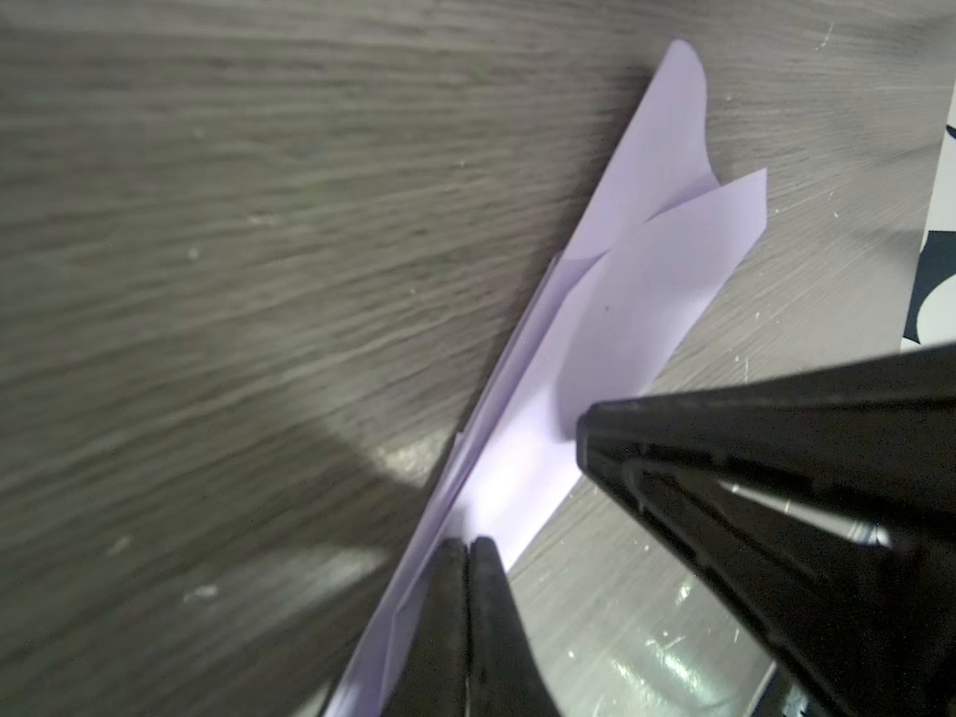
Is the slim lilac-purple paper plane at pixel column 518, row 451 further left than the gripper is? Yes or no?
no
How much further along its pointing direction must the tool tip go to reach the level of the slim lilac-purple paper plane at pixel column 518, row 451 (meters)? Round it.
about 0.02 m
